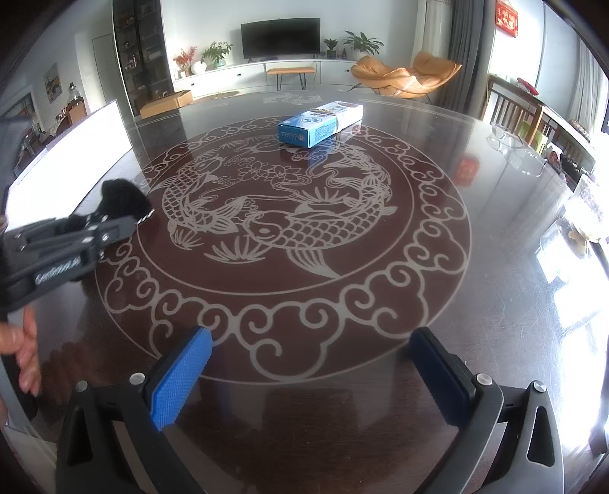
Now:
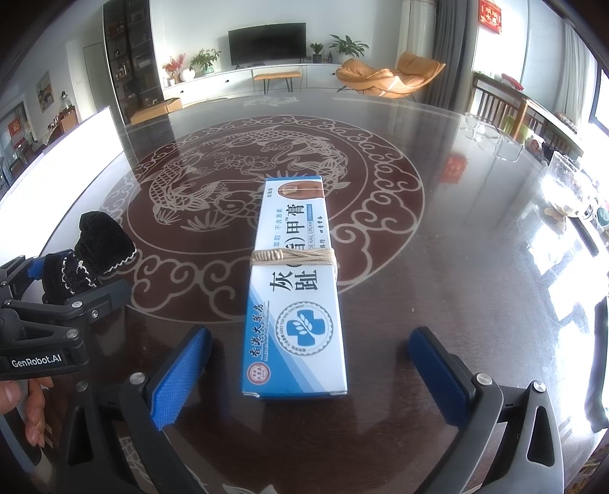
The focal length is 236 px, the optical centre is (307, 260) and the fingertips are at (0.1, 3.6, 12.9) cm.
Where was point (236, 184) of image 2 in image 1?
[268, 201]
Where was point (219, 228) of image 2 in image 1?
[252, 260]
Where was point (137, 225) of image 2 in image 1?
[150, 247]
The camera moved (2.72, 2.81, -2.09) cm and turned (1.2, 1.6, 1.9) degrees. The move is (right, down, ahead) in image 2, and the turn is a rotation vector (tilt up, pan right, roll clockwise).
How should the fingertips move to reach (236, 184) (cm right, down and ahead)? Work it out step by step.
In image 1: (268, 201)
Lens distortion: too large to triangulate
Depth by eye ~ 19.8 cm
Right of the camera ~ -6.3 cm
Down from the camera ~ -6.9 cm
From the fingertips = (right, down, depth) - fingertips = (-6.3, -6.9, 19.8) - (0.1, 3.6, 12.9) = (-6.4, -10.5, 6.9) cm
Between the fingers? no
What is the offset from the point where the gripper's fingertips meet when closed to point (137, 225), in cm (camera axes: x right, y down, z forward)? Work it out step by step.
In image 1: (150, 247)
Lens distortion: too large to triangulate
Depth by eye ~ 17.1 cm
Right of the camera ~ -15.4 cm
Down from the camera ~ -3.2 cm
From the fingertips = (right, down, depth) - fingertips = (-15.4, -3.2, 17.1) - (0.1, 3.6, 12.9) = (-15.5, -6.8, 4.2) cm
Between the fingers? no
